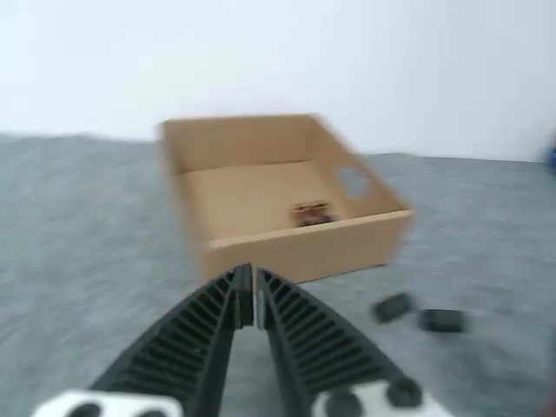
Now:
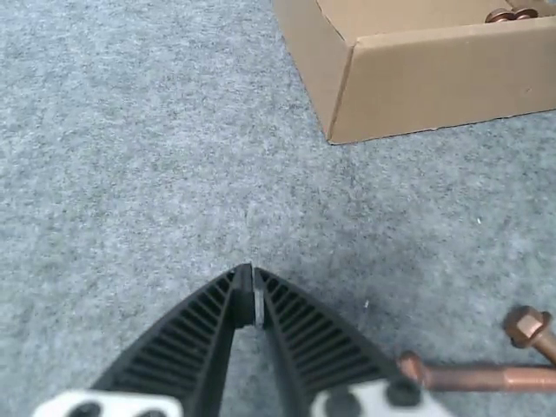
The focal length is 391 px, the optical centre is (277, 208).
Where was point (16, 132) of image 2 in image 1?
out of view
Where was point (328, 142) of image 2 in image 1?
hidden
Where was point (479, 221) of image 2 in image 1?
hidden
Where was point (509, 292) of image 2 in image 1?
hidden
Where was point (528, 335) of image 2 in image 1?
out of view
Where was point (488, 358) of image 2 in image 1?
out of view
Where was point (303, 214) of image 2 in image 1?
hidden
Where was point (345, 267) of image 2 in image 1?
[228, 402]
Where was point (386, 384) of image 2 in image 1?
on the gripper
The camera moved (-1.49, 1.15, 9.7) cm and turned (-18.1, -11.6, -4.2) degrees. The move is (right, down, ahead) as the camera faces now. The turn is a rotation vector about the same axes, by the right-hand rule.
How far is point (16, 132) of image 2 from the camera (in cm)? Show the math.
Same point in image 1: out of view, so can't triangulate
Estimated depth ≈ 21.6 cm
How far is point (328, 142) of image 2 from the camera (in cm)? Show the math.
Same point in image 1: hidden, so can't triangulate
Estimated depth ≈ 22.5 cm
